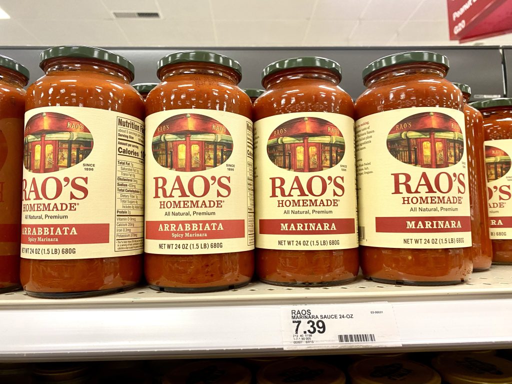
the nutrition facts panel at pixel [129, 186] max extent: 9.7 centimetres
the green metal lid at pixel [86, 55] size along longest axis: 6.5 centimetres
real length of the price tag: 7.3 centimetres
